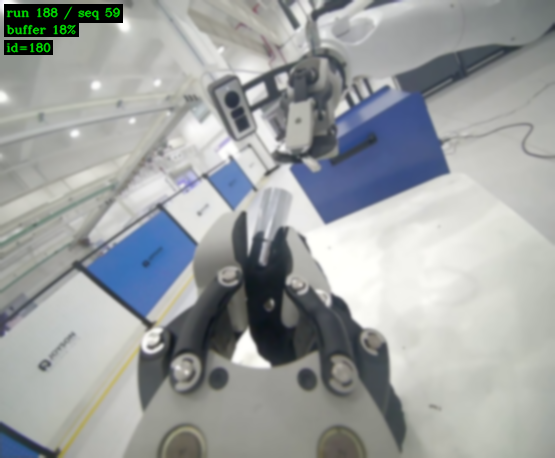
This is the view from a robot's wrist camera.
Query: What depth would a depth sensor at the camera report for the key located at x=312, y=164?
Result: About 0.17 m.
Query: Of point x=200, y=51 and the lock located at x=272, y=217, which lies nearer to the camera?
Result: The lock located at x=272, y=217.
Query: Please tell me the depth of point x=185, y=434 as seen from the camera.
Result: About 0.05 m.
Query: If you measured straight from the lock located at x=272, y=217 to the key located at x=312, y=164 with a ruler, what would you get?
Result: About 0.07 m.
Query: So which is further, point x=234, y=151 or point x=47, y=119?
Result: Point x=234, y=151.
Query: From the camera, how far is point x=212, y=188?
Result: About 4.65 m.
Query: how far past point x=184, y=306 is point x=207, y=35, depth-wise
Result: About 1.55 m.
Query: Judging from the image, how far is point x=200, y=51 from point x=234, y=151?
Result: About 2.48 m.
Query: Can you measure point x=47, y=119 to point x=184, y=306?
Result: About 4.10 m.
